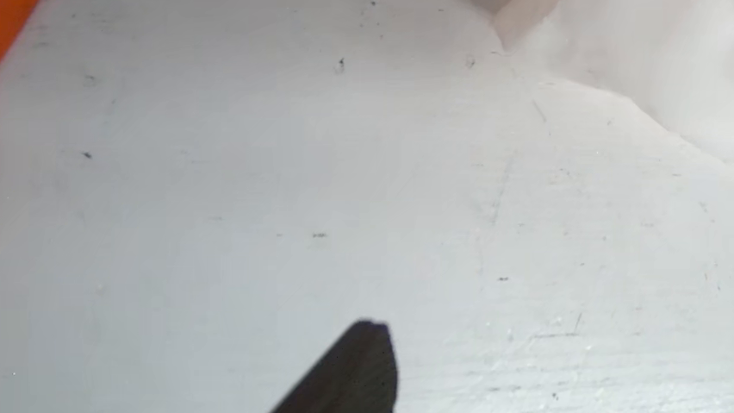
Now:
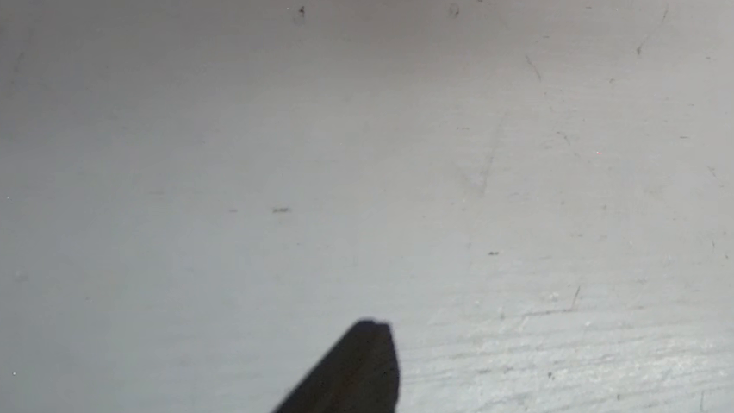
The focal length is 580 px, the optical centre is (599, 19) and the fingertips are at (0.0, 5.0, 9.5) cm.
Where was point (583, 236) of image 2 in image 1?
[584, 265]
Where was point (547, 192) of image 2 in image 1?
[551, 224]
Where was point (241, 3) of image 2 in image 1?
[292, 56]
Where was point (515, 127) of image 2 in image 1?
[523, 164]
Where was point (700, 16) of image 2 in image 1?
[689, 68]
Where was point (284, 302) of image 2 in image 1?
[319, 318]
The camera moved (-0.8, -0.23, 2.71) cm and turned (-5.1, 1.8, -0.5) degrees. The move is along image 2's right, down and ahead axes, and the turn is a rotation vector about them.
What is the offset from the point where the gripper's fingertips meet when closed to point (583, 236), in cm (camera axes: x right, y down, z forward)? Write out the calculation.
Same point in image 1: (584, 265)
Lens distortion: small, but non-square pixels can throw off triangulation
Depth: about 19.6 cm
Right of the camera: about -0.5 cm
Down from the camera: about 6.9 cm
Offset = (right, down, depth) - fingertips = (-0.5, 6.9, 19.6) - (0.0, 5.0, 9.5) = (-0.5, 1.9, 10.1) cm
Between the fingers? no
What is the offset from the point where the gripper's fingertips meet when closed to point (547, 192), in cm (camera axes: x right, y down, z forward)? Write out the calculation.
Same point in image 1: (551, 224)
Lens distortion: small, but non-square pixels can throw off triangulation
Depth: about 19.2 cm
Right of the camera: about -1.8 cm
Down from the camera: about 5.4 cm
Offset = (right, down, depth) - fingertips = (-1.8, 5.4, 19.2) - (0.0, 5.0, 9.5) = (-1.8, 0.4, 9.7) cm
Between the fingers? no
